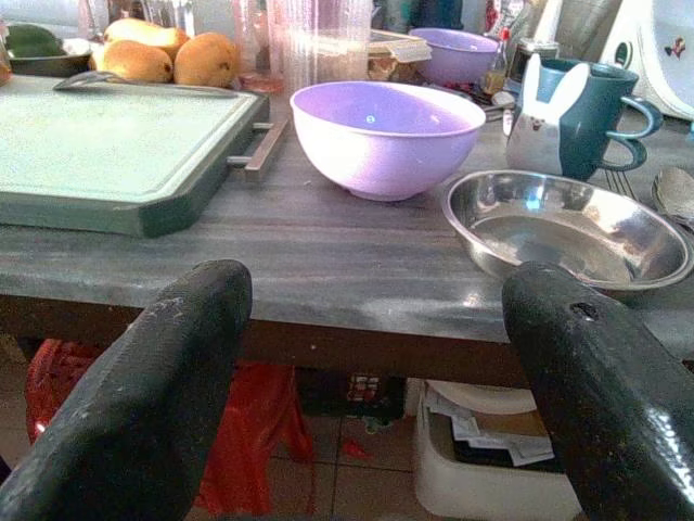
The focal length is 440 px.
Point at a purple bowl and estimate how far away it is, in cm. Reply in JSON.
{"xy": [384, 136], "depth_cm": 26.4}
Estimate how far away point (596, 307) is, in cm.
7.3
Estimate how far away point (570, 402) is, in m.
0.071
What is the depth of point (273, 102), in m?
0.528
